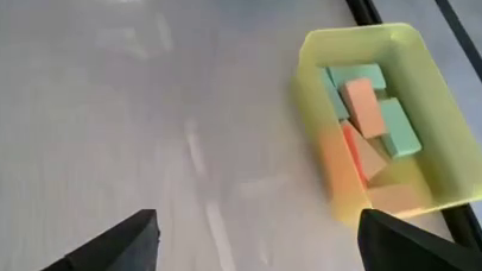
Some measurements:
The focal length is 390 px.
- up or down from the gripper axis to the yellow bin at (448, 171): down
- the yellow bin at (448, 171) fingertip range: 0.337 meters
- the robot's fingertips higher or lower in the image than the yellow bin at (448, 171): lower
